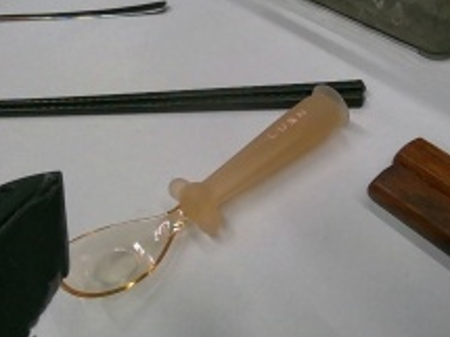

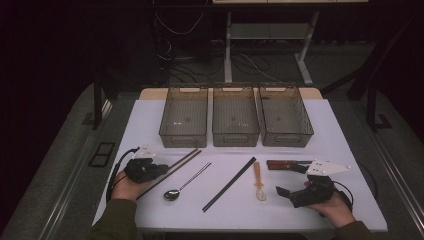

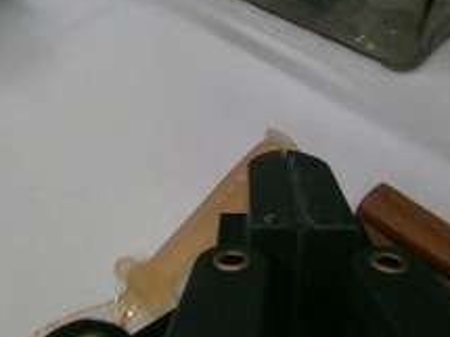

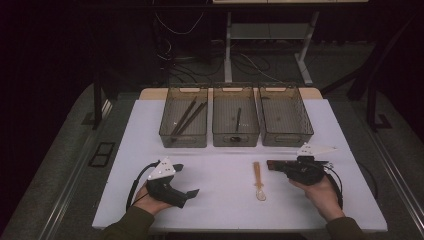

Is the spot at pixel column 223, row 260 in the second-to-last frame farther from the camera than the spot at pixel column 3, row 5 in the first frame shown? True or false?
False
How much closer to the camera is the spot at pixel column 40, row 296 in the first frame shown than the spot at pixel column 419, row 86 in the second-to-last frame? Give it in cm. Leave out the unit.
11.1
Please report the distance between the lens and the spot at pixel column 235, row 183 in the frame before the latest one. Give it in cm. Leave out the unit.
16.8
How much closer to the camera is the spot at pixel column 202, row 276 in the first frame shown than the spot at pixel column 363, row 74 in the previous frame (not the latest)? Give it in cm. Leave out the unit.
4.1
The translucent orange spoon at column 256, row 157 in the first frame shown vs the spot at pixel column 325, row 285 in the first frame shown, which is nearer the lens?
spot at pixel column 325, row 285 in the first frame shown
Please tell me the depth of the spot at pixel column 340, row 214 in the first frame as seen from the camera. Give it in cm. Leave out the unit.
16.8
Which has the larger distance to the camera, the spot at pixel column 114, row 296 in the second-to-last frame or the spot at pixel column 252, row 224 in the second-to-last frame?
spot at pixel column 114, row 296 in the second-to-last frame
